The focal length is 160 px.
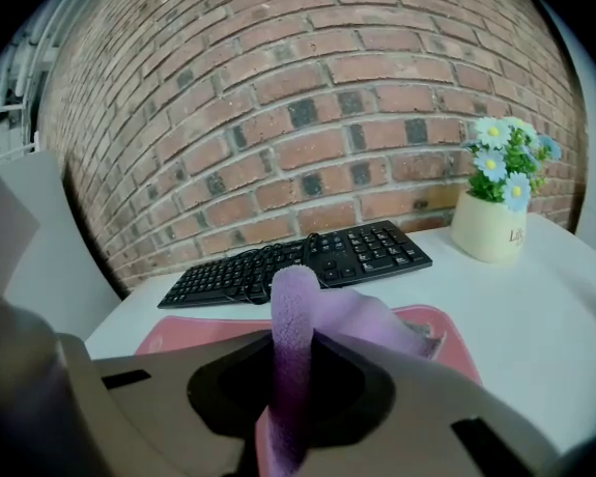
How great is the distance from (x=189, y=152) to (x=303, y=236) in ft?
0.930

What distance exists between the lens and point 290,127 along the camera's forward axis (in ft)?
0.739

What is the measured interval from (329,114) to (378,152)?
10.0 cm

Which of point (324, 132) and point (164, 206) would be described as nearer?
point (324, 132)

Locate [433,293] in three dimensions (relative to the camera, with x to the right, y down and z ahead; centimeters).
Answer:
(14.2, 5.5, 12.7)

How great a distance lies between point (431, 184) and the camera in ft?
0.755

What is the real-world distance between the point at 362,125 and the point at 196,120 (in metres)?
0.291

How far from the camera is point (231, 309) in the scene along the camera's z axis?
193 mm

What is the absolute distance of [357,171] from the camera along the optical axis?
24.4 cm

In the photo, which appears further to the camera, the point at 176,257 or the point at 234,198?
the point at 176,257

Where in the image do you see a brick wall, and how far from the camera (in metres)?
[276, 106], 0.212 metres

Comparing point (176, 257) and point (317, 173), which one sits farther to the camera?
point (176, 257)

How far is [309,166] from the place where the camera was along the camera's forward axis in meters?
0.249

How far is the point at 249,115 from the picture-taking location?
22.1 centimetres

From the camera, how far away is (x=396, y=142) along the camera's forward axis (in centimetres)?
21.4

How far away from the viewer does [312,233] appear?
0.870 ft

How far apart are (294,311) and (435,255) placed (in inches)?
8.42

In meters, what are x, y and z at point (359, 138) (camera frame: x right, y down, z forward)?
(0.097, -0.161, 0.221)
